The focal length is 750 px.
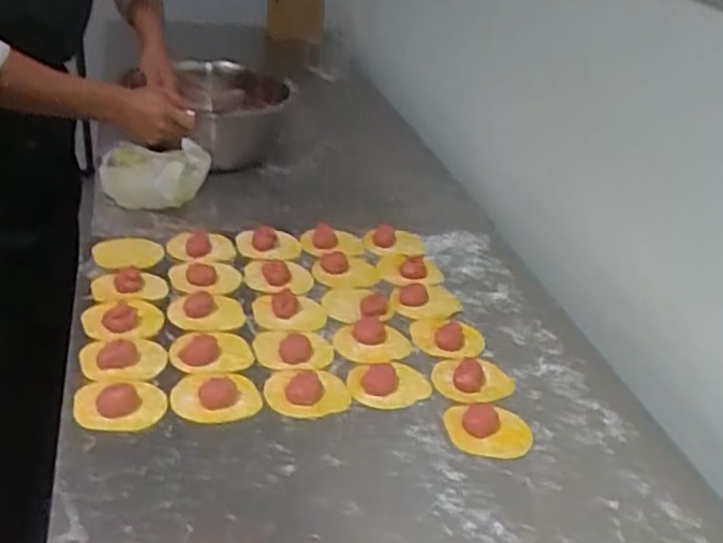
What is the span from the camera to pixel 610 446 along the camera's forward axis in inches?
29.82

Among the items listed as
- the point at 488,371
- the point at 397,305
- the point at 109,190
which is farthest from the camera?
the point at 109,190

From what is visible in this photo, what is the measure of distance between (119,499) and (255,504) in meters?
0.118

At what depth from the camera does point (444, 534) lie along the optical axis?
2.124 feet

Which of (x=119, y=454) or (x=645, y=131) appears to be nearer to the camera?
(x=119, y=454)

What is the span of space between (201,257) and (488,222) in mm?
441

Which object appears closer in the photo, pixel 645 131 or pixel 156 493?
pixel 156 493

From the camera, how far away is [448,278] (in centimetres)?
97.5

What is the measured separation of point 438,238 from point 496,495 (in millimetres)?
445

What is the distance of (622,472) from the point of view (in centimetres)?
72.7

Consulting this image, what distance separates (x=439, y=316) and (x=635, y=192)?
0.366 meters

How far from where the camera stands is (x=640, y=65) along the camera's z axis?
78.4 cm

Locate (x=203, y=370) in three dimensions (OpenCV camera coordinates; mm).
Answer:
(-166, 104, 790)

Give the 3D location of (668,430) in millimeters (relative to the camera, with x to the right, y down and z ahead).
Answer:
(313, 162, 766)

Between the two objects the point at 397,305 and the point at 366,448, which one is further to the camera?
the point at 397,305

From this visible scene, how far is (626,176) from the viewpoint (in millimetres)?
1015

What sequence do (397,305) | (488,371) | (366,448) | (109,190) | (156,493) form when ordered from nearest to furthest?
(156,493) < (366,448) < (488,371) < (397,305) < (109,190)

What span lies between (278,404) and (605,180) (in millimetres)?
536

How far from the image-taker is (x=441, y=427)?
75.4 centimetres

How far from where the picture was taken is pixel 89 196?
1153mm

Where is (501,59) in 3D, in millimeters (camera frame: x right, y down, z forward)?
(116, -176, 624)

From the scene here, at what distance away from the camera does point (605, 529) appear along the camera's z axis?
0.657 meters

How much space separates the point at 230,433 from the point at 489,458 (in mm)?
252
